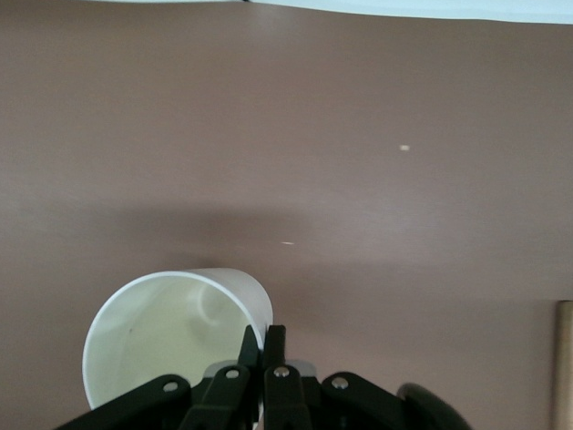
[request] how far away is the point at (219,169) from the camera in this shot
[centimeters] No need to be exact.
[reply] 30
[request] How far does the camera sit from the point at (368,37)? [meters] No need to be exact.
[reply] 0.30
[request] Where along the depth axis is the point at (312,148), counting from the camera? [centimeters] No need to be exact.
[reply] 30
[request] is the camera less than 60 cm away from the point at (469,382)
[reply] Yep
